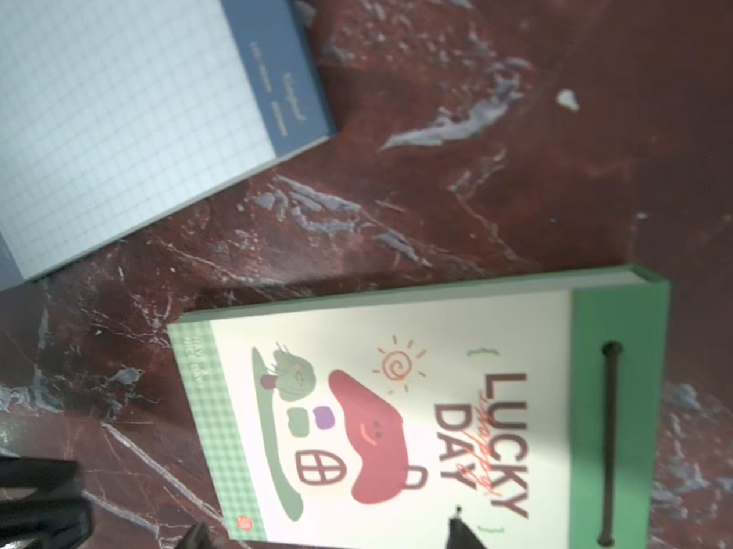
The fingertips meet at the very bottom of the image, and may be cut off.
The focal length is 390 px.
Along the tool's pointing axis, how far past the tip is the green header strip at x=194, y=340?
5.7 centimeters along the approach axis.
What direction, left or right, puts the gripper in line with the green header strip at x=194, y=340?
Left for the green header strip at x=194, y=340.
